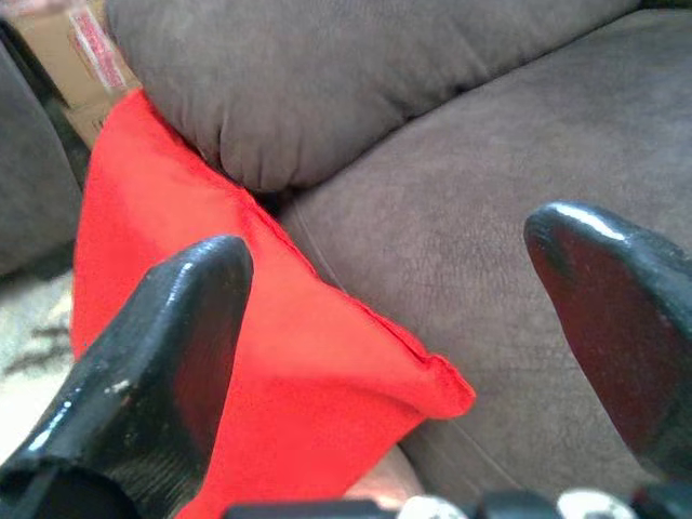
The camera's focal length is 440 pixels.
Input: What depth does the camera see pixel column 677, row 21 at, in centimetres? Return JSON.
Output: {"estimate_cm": 43.2}
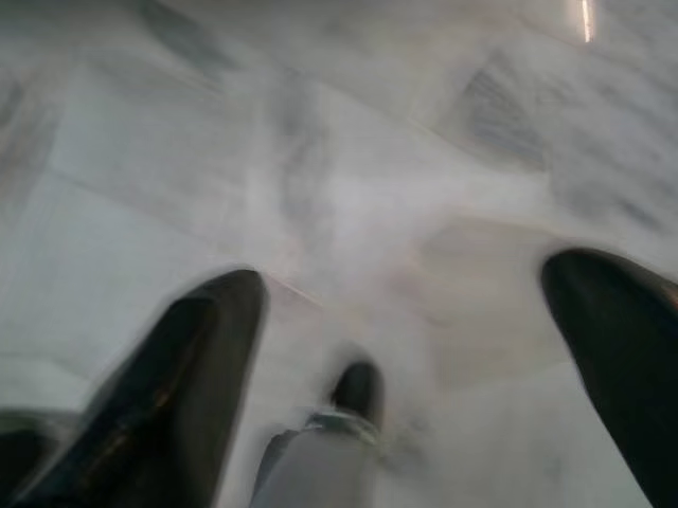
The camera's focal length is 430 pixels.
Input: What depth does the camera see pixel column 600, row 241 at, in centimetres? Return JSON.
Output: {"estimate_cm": 67.1}
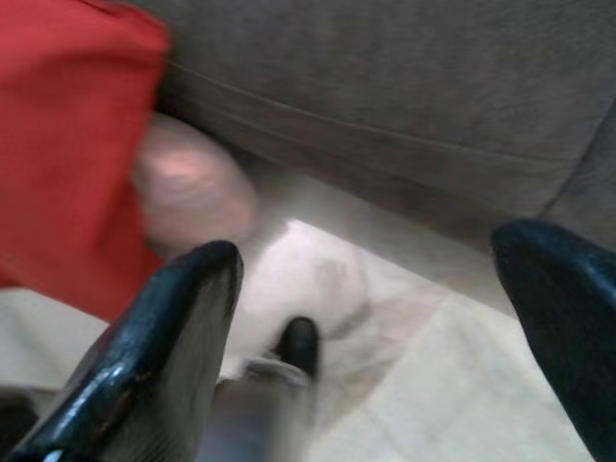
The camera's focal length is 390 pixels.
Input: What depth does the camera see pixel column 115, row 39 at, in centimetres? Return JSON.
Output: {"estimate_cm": 23.3}
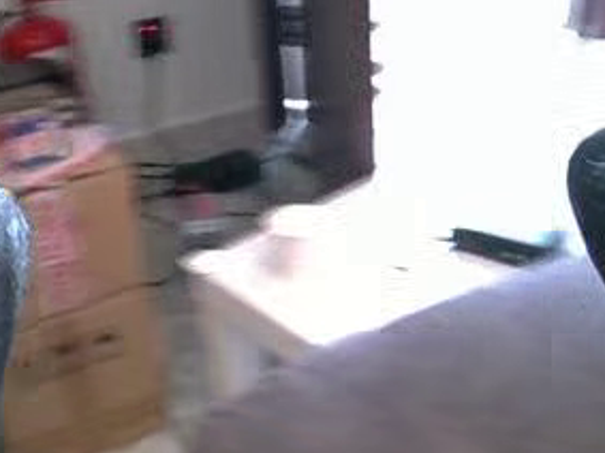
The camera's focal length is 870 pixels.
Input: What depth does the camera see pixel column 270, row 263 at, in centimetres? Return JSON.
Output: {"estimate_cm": 95.1}
